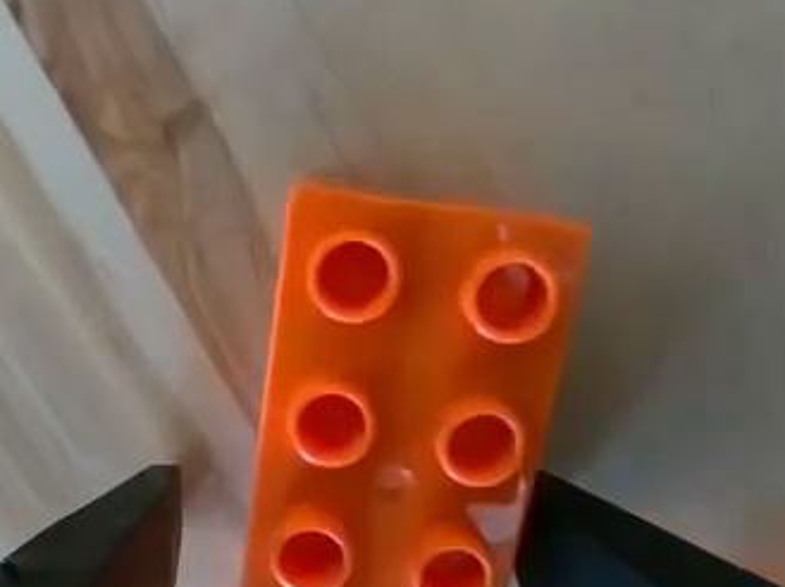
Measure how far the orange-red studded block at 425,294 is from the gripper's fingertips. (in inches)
1.6
